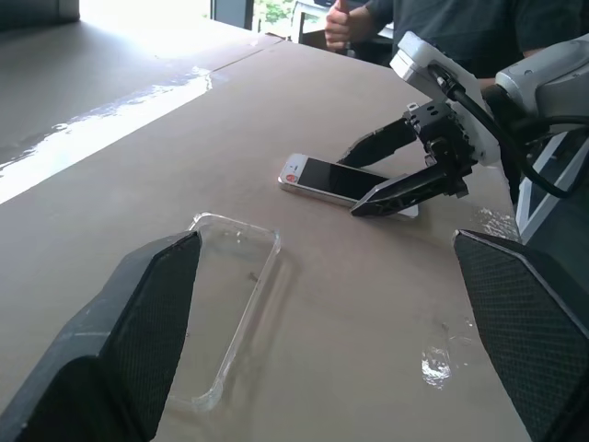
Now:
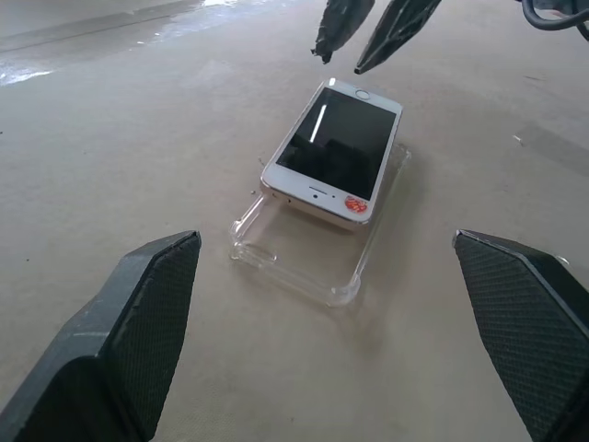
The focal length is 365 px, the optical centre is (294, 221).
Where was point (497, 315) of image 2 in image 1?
on the gripper
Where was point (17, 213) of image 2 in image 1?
out of view
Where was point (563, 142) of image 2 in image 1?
[445, 205]
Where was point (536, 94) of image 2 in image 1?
[414, 161]
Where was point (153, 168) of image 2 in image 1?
hidden
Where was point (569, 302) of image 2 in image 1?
on the gripper
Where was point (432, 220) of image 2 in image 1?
[359, 320]
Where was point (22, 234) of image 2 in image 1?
out of view
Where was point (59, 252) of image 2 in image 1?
out of view
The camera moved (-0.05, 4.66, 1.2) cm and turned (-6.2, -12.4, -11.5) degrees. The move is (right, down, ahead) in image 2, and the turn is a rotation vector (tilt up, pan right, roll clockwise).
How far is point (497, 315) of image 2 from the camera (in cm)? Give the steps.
Same point in image 1: it moves with the camera, so can't triangulate
Estimated depth ~ 8.2 cm
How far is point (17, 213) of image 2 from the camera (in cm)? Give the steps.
Same point in image 1: out of view, so can't triangulate
Estimated depth ~ 15.4 cm
